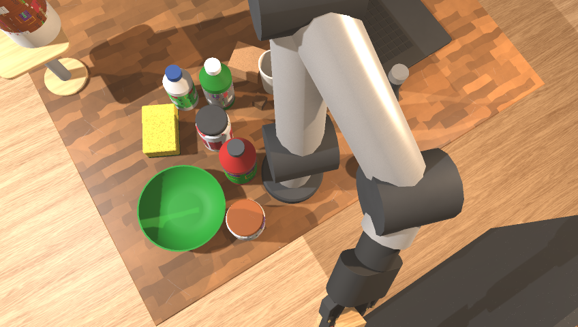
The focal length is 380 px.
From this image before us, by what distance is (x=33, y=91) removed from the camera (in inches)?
57.57

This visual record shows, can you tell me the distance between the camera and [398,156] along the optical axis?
449 millimetres

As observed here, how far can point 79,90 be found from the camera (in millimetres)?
830

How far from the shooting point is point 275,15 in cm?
35.5

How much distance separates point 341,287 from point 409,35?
63.9 centimetres

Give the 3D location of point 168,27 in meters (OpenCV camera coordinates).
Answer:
(-0.280, -0.315, 0.886)

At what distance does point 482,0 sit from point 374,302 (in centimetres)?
160.8

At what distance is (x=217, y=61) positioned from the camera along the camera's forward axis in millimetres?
712

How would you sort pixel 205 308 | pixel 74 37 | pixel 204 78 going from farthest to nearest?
1. pixel 205 308
2. pixel 74 37
3. pixel 204 78

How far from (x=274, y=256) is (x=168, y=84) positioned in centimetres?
80.9

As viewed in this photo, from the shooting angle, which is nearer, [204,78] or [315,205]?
[204,78]

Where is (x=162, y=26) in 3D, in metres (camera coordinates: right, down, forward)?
(-0.292, -0.316, 0.886)

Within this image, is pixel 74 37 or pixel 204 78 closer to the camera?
pixel 204 78

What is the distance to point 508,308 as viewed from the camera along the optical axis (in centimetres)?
78.0

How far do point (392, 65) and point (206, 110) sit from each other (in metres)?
0.444

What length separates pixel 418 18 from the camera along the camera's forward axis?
92.2 centimetres

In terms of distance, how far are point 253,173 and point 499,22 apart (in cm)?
149.4

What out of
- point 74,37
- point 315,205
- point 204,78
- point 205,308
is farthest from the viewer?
point 205,308

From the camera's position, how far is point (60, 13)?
34.54 inches

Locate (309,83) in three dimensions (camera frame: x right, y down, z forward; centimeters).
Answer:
(2.4, -9.6, 45.7)

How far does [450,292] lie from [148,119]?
902mm

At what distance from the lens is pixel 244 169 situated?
694mm

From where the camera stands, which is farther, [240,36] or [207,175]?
[240,36]
